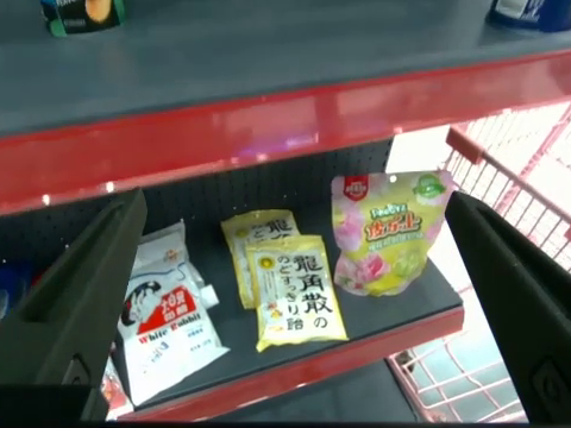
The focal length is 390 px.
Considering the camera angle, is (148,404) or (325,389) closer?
(148,404)

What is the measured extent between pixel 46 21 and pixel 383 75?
288 millimetres

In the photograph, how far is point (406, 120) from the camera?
27.3 cm

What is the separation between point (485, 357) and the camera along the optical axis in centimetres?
105.7

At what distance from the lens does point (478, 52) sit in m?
0.28

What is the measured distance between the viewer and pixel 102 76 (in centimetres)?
24.8

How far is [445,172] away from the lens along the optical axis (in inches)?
21.47

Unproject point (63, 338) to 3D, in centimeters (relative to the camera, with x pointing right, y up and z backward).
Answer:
(-4.3, -2.4, -7.4)

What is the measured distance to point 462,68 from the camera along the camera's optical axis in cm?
27.8

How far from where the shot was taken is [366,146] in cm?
71.6

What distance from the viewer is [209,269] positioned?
2.081 ft

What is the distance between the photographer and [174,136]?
22.7 cm

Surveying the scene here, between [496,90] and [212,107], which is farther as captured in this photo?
[496,90]

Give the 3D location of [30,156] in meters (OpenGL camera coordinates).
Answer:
(-0.139, 0.031, -0.207)

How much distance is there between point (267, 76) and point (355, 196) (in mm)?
311

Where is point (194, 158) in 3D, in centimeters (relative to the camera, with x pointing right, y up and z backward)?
(-5.5, 3.3, -23.4)

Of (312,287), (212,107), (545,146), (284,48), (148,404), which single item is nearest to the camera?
(212,107)

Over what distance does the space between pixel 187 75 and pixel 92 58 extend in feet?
0.26

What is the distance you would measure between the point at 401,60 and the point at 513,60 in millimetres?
90

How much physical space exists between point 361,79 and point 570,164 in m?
0.74

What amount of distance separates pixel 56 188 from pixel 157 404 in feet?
1.24

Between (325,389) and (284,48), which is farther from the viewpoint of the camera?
(325,389)

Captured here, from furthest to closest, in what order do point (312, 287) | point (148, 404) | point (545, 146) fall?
point (545, 146) → point (312, 287) → point (148, 404)
